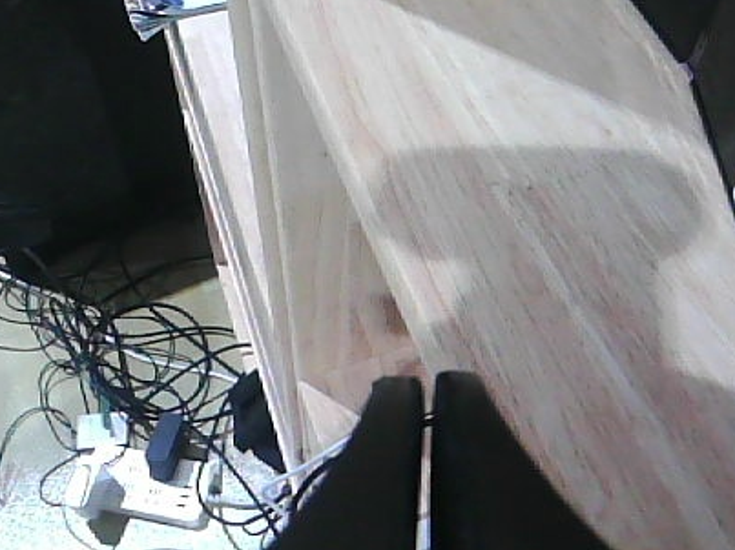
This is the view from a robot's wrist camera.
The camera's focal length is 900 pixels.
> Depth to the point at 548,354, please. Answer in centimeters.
23.8 centimeters.
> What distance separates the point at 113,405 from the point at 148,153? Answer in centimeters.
39.6 centimeters.
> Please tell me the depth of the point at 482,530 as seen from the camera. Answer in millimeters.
81 millimeters.
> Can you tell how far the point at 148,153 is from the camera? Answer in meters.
1.466 meters.
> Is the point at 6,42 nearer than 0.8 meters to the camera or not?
No.
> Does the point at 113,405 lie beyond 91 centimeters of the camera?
Yes.
